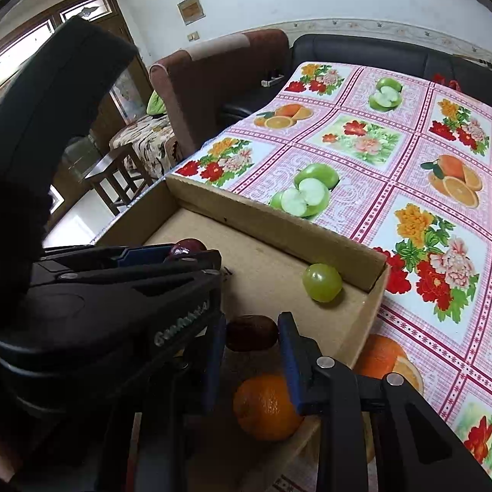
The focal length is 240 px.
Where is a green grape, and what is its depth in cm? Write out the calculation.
Position in the image: (321, 278)
Edge pixels: (307, 267), (336, 296)
Span in pixels = sqrt((336 - 307)**2 + (296 - 267)**2) = 41 px
Real span ~ 2.5 cm
Distance from the camera = focal length * real span / span in pixels = 240 * 2.5 / 41 = 14.6 cm
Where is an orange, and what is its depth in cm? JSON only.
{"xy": [263, 409], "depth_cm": 8.9}
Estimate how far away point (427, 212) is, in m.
0.160
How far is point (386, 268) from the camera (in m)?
0.112
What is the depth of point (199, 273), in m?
0.094
